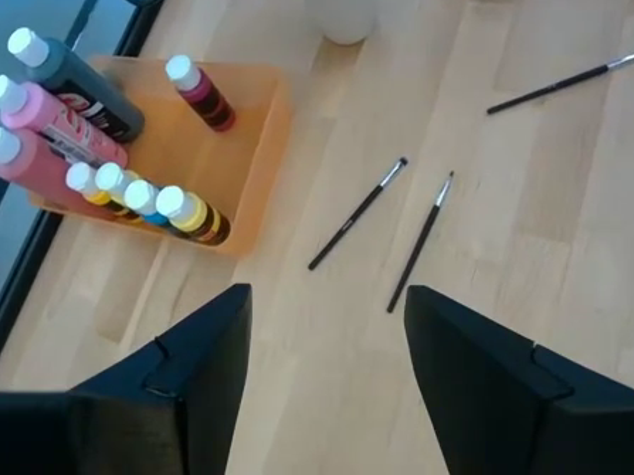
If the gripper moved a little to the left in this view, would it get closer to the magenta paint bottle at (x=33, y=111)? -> yes
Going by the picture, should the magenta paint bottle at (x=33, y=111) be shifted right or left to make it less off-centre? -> right
